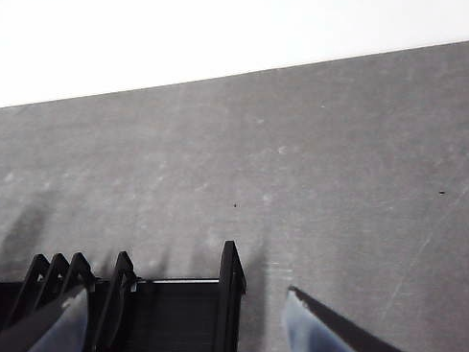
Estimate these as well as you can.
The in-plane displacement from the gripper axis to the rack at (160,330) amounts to 26 mm to the left and 198 mm down.
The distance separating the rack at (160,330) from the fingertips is 322 mm.
